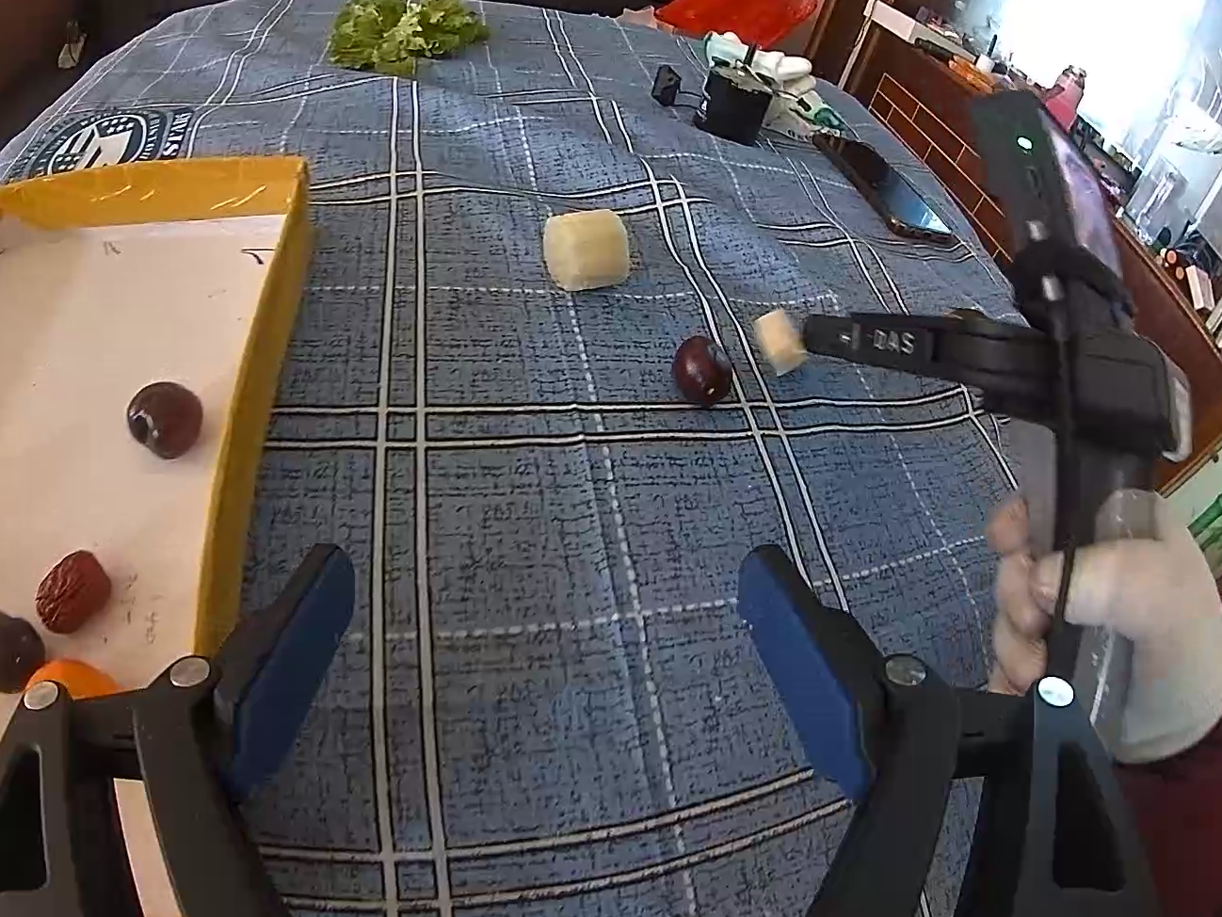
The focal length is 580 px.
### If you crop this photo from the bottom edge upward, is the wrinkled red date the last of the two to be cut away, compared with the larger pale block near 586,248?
No.

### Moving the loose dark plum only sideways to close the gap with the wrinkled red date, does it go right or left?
Left.

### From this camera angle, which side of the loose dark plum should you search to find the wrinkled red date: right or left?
Left.

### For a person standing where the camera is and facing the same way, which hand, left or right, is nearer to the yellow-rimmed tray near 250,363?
Left.

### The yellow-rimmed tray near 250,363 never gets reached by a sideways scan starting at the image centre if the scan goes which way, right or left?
Right.

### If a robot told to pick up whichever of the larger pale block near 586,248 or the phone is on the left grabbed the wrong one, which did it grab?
The phone.

